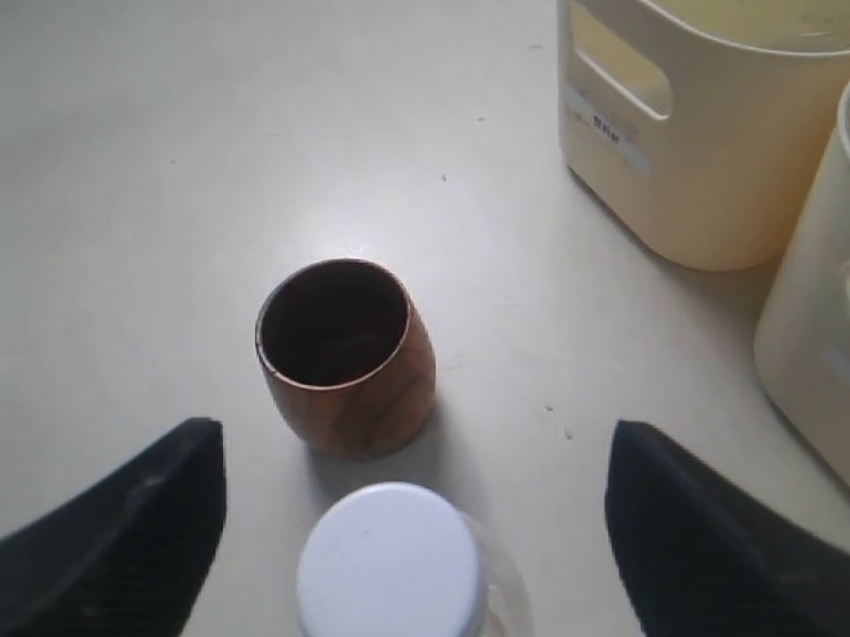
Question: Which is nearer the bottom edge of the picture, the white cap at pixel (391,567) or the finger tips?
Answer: the white cap at pixel (391,567)

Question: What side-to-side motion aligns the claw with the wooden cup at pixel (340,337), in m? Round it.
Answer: 0.04 m to the left

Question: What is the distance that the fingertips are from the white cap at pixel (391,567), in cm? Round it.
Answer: ~3 cm

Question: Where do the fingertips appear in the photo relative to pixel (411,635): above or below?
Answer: above

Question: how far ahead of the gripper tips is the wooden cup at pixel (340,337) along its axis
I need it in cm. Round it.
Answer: ~18 cm

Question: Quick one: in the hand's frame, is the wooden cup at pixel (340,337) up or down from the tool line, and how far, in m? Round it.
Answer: 0.06 m down

